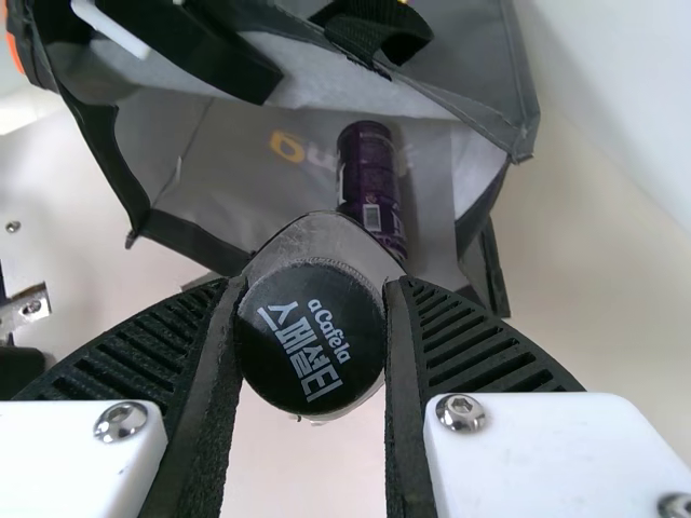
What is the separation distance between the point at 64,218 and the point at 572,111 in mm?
553

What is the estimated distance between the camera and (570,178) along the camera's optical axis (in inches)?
16.53

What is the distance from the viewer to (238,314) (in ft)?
0.34

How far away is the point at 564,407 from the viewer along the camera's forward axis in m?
0.06

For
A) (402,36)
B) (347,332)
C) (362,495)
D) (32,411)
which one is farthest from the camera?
(362,495)

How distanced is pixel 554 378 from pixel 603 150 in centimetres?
43.4

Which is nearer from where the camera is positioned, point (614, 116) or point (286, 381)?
point (286, 381)

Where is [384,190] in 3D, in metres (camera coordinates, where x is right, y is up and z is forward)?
(0.032, 0.055, 0.347)

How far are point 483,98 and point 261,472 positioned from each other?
308 millimetres

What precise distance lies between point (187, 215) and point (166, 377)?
212mm

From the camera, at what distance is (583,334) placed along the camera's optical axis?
35.5 cm

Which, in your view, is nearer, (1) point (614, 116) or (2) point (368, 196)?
(2) point (368, 196)

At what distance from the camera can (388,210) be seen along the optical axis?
332mm

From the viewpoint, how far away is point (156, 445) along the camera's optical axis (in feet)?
0.20

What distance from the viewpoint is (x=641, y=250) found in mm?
381

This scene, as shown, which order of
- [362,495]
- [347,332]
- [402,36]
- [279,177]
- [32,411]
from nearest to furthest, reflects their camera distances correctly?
[32,411], [347,332], [402,36], [362,495], [279,177]

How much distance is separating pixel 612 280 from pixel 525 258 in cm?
7.6

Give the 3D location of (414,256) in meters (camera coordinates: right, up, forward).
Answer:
(0.054, 0.001, 0.340)

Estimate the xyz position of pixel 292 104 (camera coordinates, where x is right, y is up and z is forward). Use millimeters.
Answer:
(-33, 94, 259)

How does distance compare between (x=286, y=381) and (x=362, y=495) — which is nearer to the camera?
(x=286, y=381)

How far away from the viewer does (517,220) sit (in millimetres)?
405

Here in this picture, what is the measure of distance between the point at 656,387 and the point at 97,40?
44.9 cm

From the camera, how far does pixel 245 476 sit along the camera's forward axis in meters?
0.33
